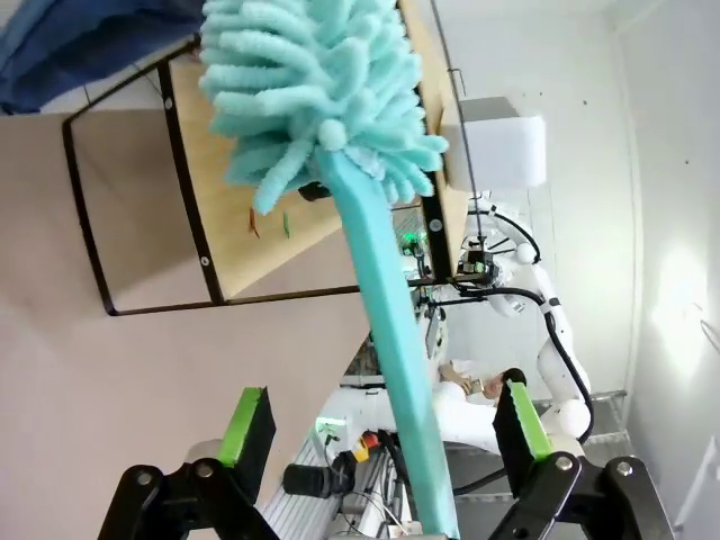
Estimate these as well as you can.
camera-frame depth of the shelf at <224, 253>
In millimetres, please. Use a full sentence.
The shelf at <224, 253> has a depth from the camera of 320 mm.
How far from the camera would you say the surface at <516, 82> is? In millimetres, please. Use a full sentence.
Seen from the camera, the surface at <516, 82> lies at a depth of 2989 mm.
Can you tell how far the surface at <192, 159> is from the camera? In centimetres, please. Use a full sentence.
In this image, the depth of the surface at <192, 159> is roughly 28.9 cm.
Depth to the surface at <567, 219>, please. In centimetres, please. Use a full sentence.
In this image, the depth of the surface at <567, 219> is roughly 323.8 cm.
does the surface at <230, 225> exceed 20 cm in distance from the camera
yes
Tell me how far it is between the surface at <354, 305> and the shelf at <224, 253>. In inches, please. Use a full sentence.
A string stretched from the surface at <354, 305> to the shelf at <224, 253> would measure 29.6 in.
